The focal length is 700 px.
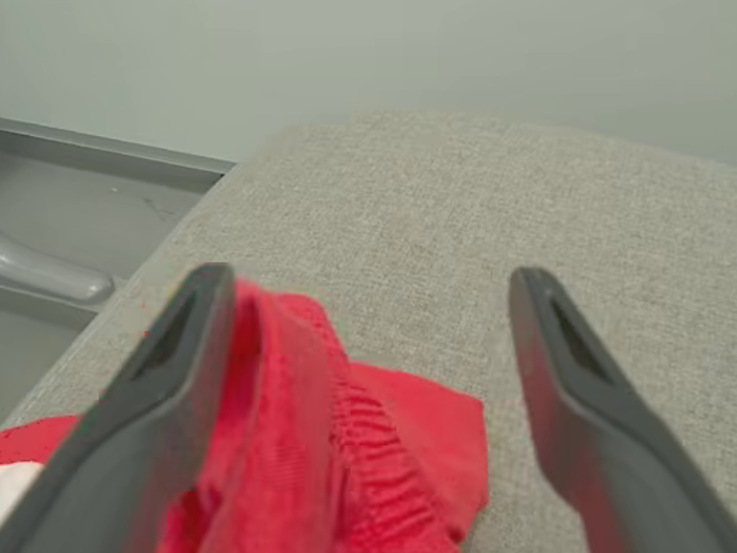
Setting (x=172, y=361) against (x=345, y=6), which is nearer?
(x=172, y=361)

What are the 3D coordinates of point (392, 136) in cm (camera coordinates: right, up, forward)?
(1.3, 7.6, 37.6)

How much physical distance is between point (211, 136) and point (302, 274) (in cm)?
54.3

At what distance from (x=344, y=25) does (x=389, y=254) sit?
409 mm

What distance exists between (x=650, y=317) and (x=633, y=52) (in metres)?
0.382

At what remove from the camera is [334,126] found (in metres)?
0.387

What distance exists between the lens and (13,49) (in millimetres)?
788

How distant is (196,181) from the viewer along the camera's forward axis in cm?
84.5

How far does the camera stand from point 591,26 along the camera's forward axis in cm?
57.2

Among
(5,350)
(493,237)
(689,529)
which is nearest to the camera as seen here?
(689,529)

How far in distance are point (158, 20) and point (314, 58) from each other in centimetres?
17.1

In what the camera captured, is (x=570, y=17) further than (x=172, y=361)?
Yes

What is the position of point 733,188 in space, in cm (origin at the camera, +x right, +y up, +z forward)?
(17.5, 4.2, 33.5)

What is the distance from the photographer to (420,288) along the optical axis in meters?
0.285

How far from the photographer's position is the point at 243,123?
762 mm

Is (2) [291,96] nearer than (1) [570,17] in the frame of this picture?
No

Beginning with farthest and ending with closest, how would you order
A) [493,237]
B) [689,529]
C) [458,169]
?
[458,169]
[493,237]
[689,529]

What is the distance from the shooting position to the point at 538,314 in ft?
0.309

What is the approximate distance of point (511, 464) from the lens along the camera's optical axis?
0.229 meters

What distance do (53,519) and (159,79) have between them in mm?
758

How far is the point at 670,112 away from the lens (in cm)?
60.4

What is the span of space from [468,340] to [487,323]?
0.038 feet

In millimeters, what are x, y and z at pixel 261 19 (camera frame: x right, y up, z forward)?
(-103, 249, 663)
